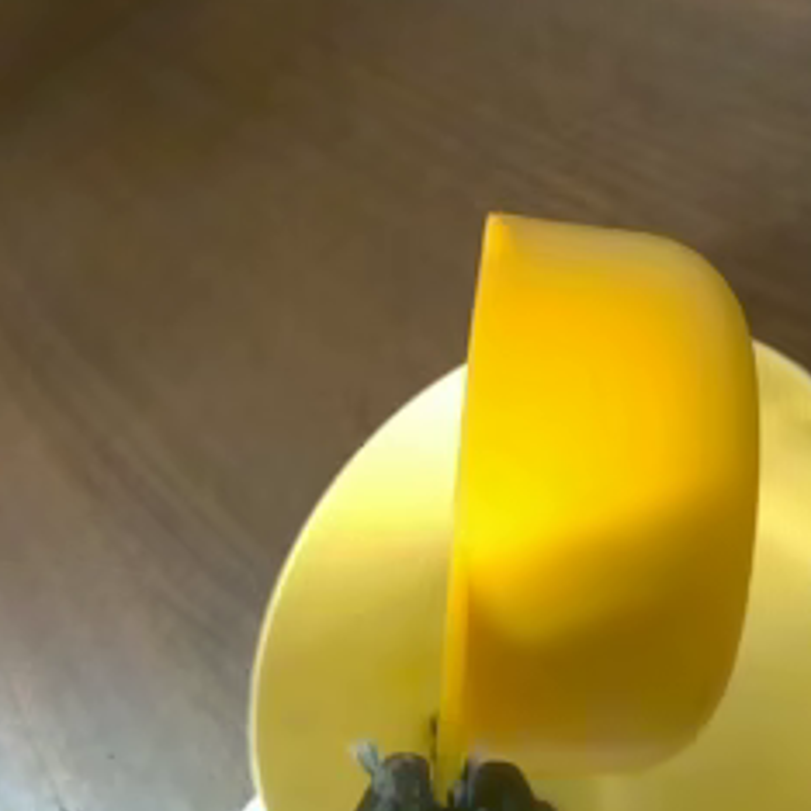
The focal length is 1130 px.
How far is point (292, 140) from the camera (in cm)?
48.2
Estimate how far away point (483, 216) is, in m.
0.391
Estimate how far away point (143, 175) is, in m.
0.531
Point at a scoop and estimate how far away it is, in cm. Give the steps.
Location: (608, 424)
Edges: (455, 493), (752, 518)
Apparent size = √((752 - 455)² + (518 - 493)²) = 298 px
True size ≈ 2.9 cm
Depth = focal length · true size / apparent size = 1130 · 2.9 / 298 = 11.0 cm
